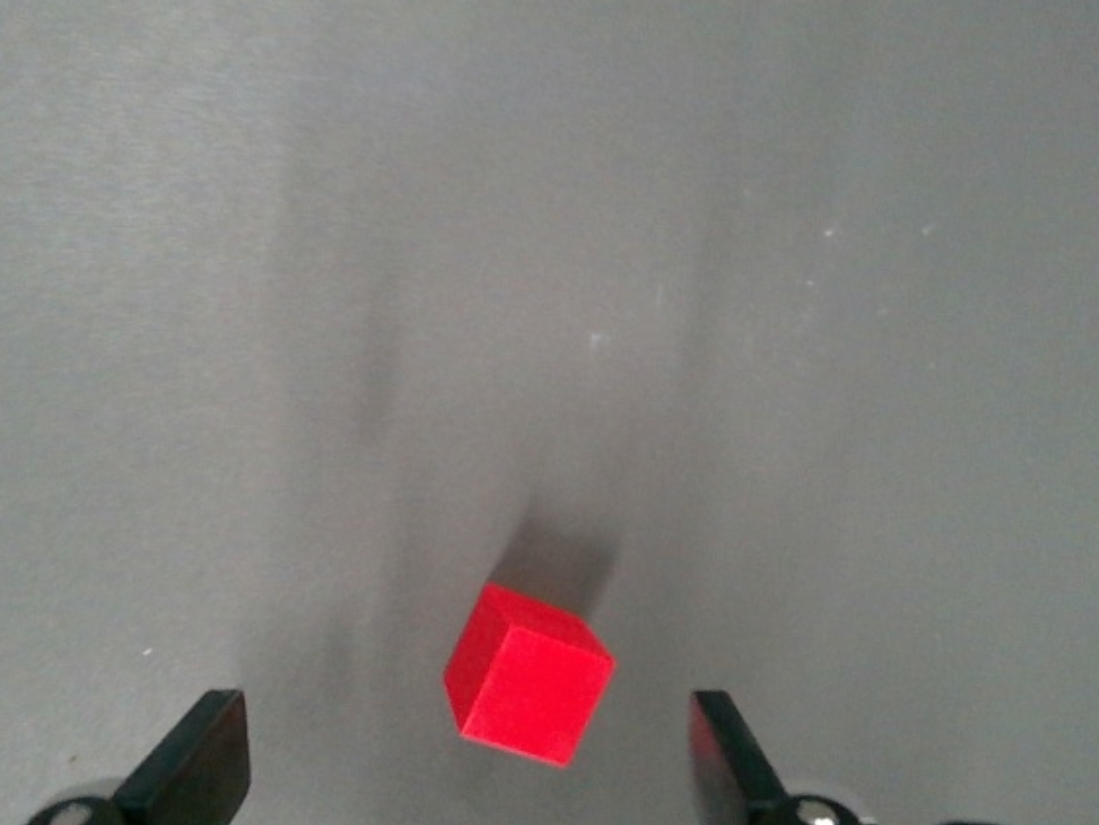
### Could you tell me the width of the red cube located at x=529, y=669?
Roughly 0.05 meters.

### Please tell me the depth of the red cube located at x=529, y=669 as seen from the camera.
Roughly 0.21 meters.

